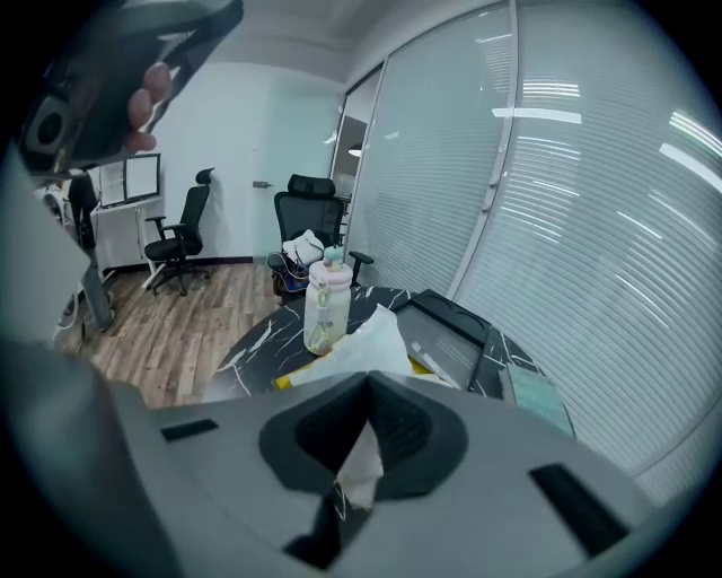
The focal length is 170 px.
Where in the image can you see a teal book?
(537, 397)

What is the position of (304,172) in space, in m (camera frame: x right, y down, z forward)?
(-0.746, -1.406, 1.790)

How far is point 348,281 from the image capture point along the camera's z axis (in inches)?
10.09

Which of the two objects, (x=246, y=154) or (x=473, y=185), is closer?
(x=473, y=185)

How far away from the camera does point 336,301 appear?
25.4 centimetres

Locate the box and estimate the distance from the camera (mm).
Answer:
(451, 338), 331 mm

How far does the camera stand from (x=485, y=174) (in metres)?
0.493

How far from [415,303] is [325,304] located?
24.8cm

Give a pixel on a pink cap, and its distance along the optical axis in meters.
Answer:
(331, 274), 0.239 meters

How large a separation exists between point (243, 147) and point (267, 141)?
29.4cm

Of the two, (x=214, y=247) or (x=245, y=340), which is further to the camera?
(x=214, y=247)

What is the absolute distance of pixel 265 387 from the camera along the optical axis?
224mm

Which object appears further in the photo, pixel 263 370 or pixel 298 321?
pixel 298 321

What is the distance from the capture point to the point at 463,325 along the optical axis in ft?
1.162

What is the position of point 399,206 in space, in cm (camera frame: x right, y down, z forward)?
(20.2, -46.5, 91.6)

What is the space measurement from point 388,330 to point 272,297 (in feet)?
5.631

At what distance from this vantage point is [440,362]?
0.268 m

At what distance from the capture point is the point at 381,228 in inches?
42.12

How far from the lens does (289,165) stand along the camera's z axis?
1.677m

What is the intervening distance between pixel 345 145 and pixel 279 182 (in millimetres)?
959
